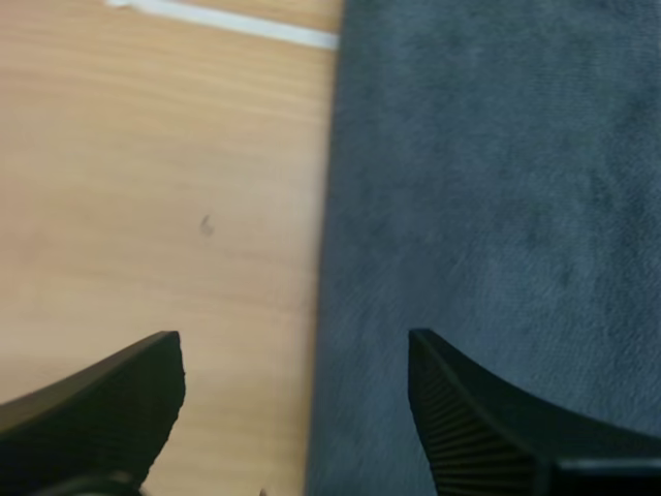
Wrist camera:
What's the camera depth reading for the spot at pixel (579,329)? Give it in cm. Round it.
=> 18 centimeters
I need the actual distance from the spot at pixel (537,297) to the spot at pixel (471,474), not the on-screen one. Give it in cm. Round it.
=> 13 centimeters
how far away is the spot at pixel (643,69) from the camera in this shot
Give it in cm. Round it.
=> 23 centimeters
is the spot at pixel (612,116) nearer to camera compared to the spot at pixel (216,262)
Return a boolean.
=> false
